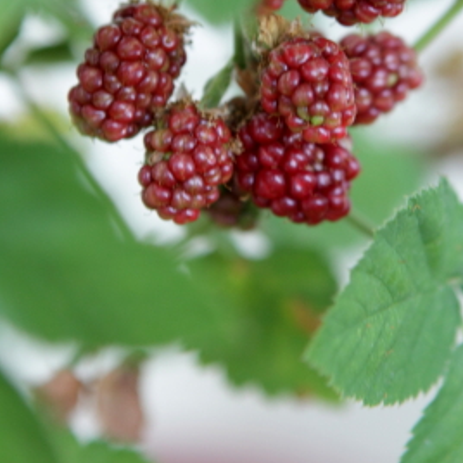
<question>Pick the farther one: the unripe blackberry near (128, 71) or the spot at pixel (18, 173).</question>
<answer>The unripe blackberry near (128, 71)</answer>
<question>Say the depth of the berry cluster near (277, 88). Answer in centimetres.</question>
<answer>23.3 cm</answer>
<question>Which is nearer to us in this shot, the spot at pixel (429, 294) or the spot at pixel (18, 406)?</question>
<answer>The spot at pixel (18, 406)</answer>
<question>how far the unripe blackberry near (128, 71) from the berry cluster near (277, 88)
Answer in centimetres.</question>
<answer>2.3 cm</answer>
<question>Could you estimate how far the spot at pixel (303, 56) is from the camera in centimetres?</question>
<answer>23.1 cm</answer>
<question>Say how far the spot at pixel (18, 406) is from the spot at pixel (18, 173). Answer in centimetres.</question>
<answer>2.7 cm</answer>
